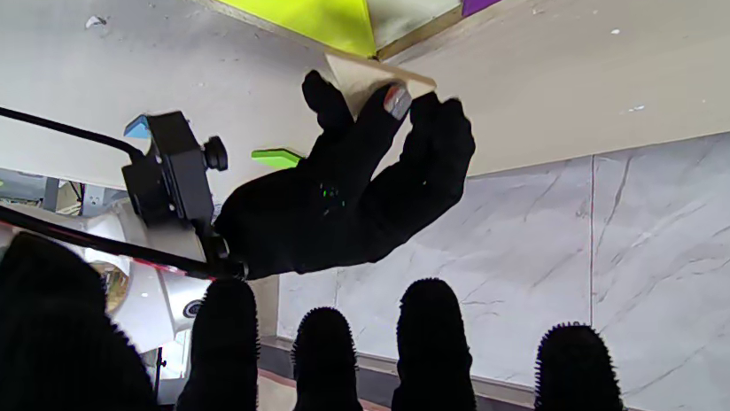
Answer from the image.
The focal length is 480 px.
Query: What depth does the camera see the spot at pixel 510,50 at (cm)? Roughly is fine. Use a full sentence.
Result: The distance between the lens and the spot at pixel 510,50 is 33 cm.
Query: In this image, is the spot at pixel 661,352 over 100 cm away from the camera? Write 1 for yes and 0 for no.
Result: 0
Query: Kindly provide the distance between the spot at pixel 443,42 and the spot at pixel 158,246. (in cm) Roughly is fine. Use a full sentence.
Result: The vector from the spot at pixel 443,42 to the spot at pixel 158,246 has a length of 20 cm.
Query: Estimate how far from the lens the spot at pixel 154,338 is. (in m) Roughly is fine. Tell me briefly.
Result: The depth of the spot at pixel 154,338 is 0.23 m.
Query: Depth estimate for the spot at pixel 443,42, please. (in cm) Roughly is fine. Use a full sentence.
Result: The camera is separated from the spot at pixel 443,42 by 31 cm.
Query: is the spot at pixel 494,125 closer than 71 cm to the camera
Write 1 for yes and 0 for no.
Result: 1
